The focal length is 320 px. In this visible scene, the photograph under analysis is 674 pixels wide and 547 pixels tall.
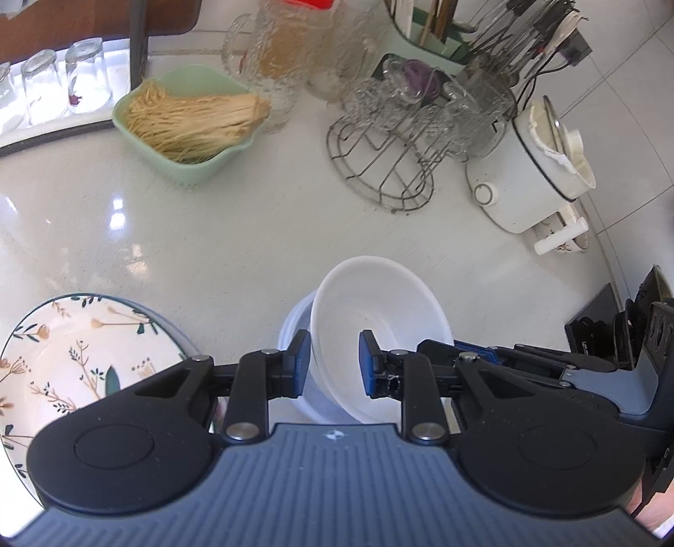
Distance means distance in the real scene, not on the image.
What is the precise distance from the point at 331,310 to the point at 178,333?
117 millimetres

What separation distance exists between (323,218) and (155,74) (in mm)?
331

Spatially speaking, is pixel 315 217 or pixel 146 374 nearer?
pixel 146 374

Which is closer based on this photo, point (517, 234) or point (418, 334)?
point (418, 334)

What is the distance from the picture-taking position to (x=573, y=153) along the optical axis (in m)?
0.374

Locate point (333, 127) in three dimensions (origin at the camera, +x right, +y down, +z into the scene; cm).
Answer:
(-0.5, -19.2, 41.4)

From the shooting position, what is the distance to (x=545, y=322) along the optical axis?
1.487 ft

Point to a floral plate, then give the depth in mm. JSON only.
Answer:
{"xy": [80, 349], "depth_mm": 173}

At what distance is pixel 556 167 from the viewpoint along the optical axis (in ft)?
1.158

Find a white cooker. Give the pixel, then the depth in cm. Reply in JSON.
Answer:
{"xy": [531, 168], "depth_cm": 38.3}

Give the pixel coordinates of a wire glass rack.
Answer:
(388, 160)

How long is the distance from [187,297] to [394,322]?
0.176 m

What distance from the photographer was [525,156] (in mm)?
385

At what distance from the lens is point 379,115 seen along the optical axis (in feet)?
1.146

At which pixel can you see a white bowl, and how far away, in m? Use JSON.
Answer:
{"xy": [379, 312], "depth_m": 0.230}

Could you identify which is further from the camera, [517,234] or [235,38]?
[517,234]

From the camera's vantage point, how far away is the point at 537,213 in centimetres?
43.4

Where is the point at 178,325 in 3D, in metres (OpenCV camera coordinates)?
(-0.135, 0.052, 0.241)

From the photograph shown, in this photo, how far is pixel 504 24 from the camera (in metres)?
0.386

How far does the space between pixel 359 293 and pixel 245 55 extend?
284 millimetres

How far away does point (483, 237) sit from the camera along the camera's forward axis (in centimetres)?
45.8
